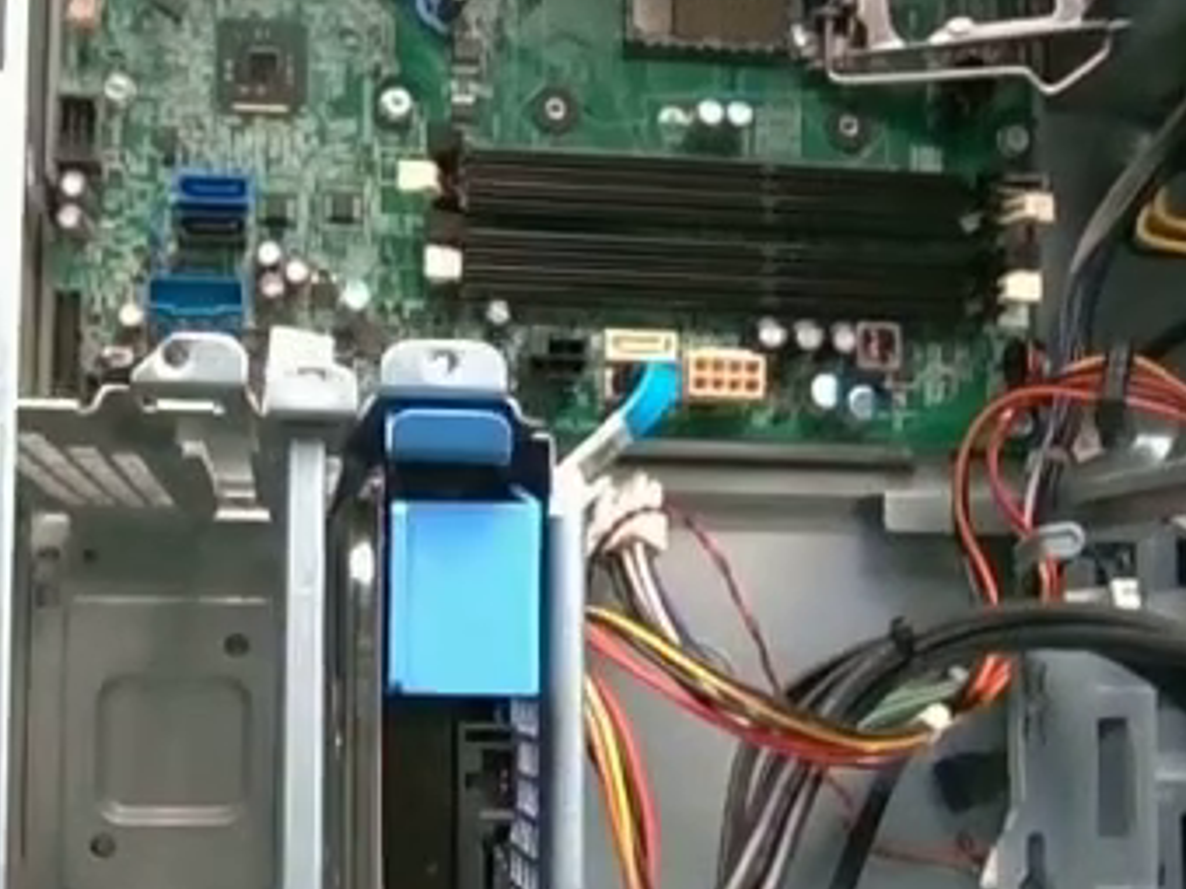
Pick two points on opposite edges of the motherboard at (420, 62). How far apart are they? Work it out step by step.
True span: about 24.1 cm
Endpoints: (55, 49), (1034, 84)
Span in the image = sqrt((1034 - 55)^2 + (84 - 49)^2) = 980 px
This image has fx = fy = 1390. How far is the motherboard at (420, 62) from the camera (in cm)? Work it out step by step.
Distance = focal length * true span / span in the image = 1390 * 24.1 / 980 = 34.2 cm
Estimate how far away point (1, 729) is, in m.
0.172
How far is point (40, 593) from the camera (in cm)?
33.2
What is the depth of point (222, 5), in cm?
33.0
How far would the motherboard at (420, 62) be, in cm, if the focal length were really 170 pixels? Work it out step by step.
Distance = focal length * true span / span in the image = 170 * 24.1 / 980 = 4.2 cm
